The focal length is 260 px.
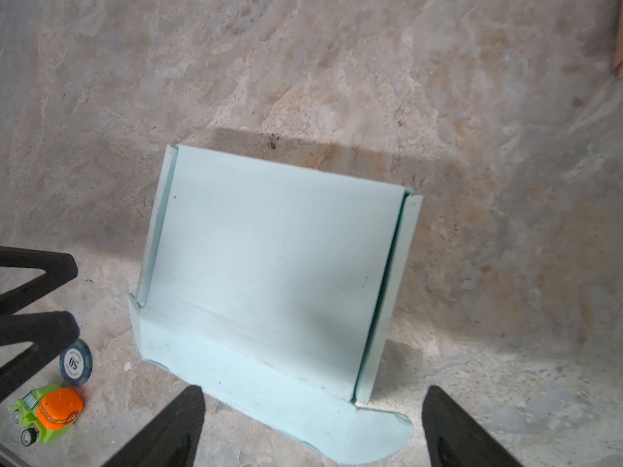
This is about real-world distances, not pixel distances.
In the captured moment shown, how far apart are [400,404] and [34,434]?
0.305m

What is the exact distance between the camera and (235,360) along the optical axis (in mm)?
147

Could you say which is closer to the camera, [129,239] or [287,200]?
[287,200]

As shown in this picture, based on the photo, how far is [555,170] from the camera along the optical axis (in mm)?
148

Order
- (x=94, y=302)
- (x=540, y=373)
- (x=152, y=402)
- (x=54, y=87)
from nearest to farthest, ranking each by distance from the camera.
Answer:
(x=540, y=373), (x=152, y=402), (x=94, y=302), (x=54, y=87)

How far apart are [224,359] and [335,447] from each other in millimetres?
76

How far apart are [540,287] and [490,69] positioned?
0.393 feet

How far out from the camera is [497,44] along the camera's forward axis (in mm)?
161

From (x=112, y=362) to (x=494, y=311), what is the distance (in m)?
0.304

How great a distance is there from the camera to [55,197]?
26.4 centimetres

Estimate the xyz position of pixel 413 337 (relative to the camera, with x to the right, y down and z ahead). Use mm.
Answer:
(63, 61, 160)

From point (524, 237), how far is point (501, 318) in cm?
4.4

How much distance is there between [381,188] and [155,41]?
243 mm

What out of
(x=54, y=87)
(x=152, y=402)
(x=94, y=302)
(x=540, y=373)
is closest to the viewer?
(x=540, y=373)

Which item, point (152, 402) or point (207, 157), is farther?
point (152, 402)

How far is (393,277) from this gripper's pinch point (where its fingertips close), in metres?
0.066

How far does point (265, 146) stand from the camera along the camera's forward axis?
200 millimetres

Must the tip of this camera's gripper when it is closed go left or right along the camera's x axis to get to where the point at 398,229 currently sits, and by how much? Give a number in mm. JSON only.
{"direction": "right", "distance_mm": 45}

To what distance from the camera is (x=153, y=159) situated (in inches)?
9.05

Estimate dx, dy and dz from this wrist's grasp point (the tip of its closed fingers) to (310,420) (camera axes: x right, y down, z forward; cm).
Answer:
(0.2, 3.8, 4.5)

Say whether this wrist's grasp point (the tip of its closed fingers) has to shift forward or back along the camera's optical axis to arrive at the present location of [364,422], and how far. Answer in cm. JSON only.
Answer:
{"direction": "forward", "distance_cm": 3.6}

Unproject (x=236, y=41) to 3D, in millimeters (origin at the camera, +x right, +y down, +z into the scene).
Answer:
(-59, -139, 214)

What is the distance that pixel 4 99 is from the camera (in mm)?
297

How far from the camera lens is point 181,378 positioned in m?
0.170

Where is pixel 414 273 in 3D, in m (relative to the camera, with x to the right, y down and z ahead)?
(0.064, 0.024, 0.163)

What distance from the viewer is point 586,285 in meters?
0.139

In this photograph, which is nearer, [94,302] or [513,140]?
[513,140]
